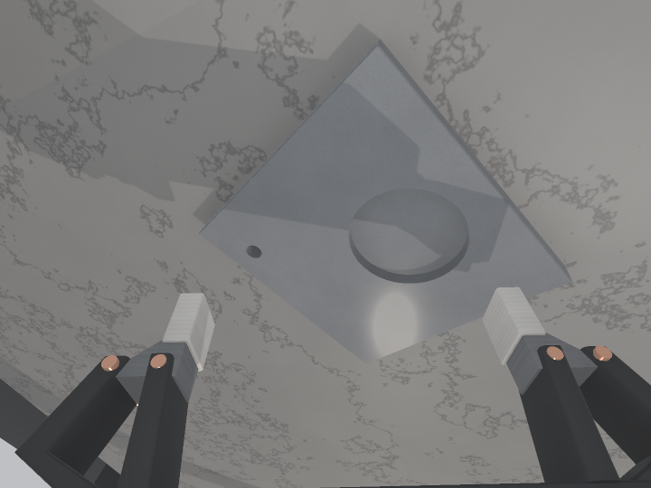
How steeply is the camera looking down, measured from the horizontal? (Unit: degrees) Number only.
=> 51
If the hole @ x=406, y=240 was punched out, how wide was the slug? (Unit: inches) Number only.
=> 2.0
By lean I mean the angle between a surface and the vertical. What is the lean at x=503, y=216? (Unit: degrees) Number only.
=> 90
